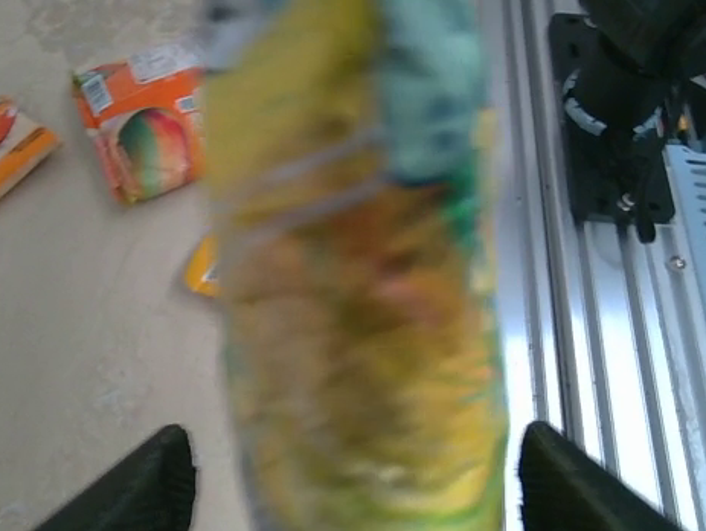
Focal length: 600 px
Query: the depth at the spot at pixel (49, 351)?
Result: About 350 millimeters.
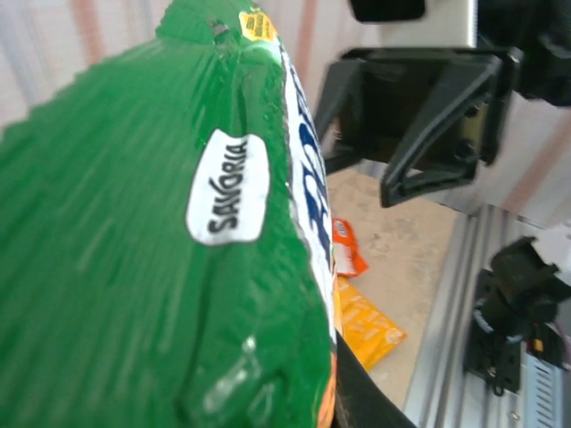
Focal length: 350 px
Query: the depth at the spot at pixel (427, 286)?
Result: About 561 millimeters.
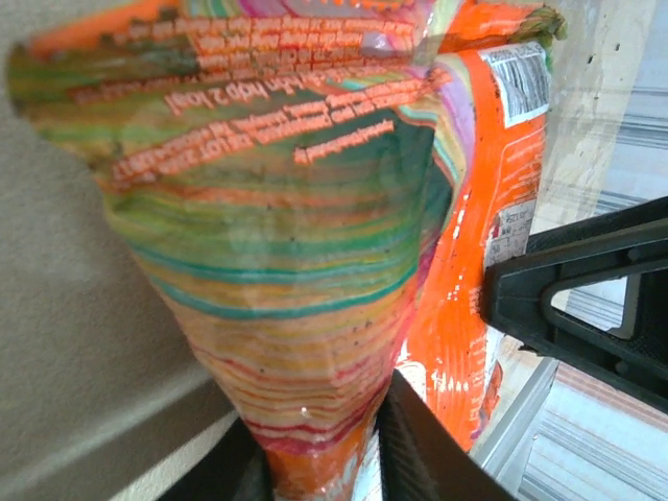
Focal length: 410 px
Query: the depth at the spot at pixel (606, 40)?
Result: About 215 millimeters.
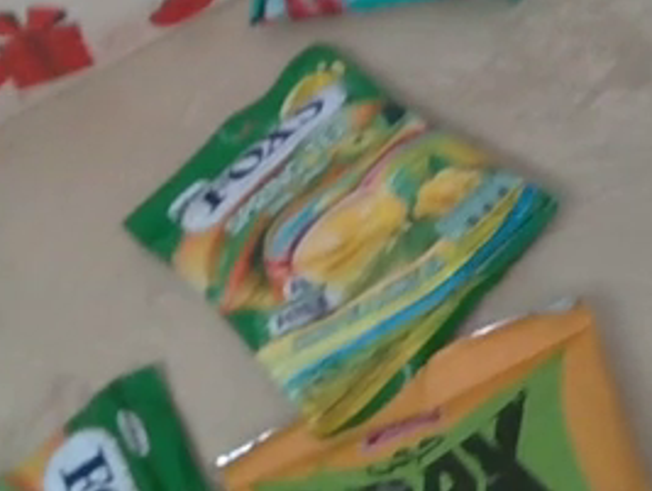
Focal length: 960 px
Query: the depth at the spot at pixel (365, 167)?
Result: About 416 millimeters.
